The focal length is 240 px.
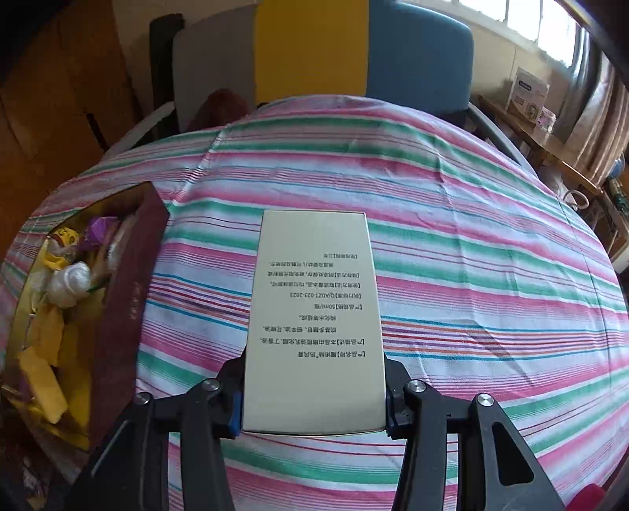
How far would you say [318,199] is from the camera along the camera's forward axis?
263 mm

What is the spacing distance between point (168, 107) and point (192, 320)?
3.241ft

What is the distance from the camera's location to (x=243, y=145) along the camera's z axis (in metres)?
0.326

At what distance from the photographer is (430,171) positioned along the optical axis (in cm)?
28.7

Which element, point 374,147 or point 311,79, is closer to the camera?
point 374,147

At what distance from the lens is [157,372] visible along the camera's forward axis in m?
0.160

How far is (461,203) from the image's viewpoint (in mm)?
264

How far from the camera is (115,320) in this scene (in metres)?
0.142

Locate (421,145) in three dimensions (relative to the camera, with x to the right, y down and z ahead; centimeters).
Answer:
(15.6, -18.5, 28.6)

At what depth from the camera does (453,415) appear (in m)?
0.062

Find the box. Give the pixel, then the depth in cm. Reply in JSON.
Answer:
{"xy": [130, 295], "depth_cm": 16.7}

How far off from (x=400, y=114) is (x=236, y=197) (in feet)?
0.883

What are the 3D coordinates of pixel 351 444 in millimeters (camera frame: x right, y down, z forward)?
(28, 120, 139)

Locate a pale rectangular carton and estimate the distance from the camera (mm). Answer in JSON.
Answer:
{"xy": [315, 315], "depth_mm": 89}

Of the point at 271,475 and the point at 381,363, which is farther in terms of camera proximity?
the point at 271,475

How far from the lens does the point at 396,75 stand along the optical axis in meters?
0.543

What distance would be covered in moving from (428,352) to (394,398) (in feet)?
0.402

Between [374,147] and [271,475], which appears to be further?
[374,147]

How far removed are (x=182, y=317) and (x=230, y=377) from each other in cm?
13.4
